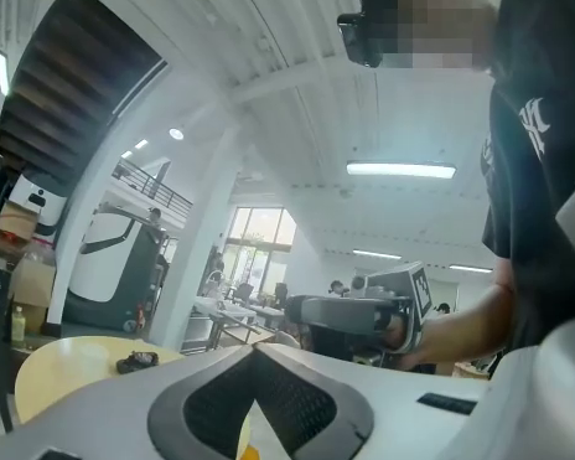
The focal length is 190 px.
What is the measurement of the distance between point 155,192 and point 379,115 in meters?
7.022

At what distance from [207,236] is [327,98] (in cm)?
172.8

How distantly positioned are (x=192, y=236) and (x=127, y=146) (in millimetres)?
851

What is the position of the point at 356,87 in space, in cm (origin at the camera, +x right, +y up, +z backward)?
(65.0, 128.8, -150.7)

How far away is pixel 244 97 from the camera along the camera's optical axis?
1606 millimetres

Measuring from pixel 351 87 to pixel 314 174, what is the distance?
140.5cm

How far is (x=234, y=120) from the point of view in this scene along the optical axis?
5.759 ft

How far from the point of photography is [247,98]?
5.312 feet

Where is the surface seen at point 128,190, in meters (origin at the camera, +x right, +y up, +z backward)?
(-5.020, 1.430, -4.751)

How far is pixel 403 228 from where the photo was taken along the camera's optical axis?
3.586 metres

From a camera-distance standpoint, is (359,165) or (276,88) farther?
(359,165)

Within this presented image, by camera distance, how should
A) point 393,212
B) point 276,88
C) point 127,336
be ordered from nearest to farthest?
point 127,336, point 276,88, point 393,212

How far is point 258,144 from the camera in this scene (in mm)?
2197

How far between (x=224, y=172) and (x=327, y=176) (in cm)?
164.9

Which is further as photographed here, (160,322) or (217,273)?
(217,273)

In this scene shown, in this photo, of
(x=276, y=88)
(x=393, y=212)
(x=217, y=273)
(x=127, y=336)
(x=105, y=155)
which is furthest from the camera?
(x=393, y=212)

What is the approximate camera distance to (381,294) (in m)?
0.204

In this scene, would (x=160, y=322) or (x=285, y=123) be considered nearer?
(x=160, y=322)

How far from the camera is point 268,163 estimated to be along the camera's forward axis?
248.6 centimetres

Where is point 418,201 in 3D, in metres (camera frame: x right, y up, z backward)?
(2.029, 0.471, -2.717)

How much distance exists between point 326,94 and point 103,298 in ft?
8.686

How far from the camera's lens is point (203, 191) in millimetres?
1574

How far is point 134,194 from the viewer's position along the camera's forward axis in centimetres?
495.4
